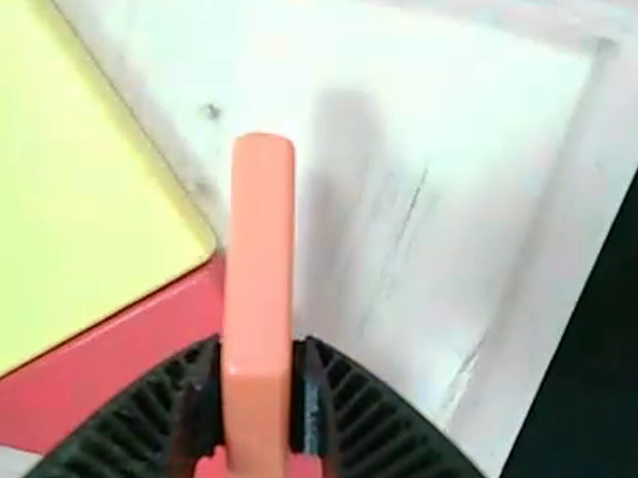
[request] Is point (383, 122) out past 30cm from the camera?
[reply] No.
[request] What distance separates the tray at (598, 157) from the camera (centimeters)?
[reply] Looks like 13.0cm.
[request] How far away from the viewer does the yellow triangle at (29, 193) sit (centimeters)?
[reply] I'd say 13.5cm.
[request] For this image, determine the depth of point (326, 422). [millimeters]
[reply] That's 108mm.
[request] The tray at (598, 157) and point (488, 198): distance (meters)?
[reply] Close to 0.019m.
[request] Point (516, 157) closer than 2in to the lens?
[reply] No.
